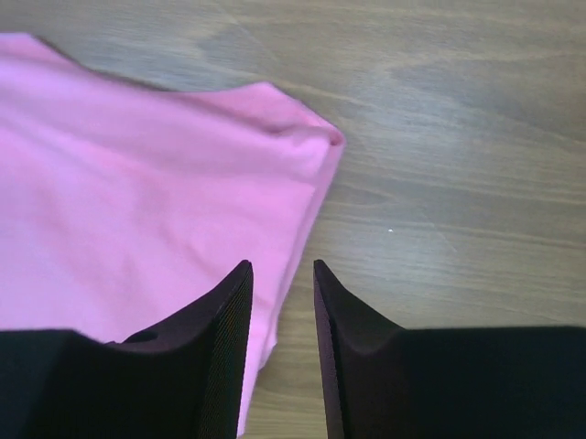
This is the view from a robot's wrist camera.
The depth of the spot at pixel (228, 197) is 8.6 inches.
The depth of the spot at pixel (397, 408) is 1.6 inches.
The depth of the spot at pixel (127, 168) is 8.1 inches.
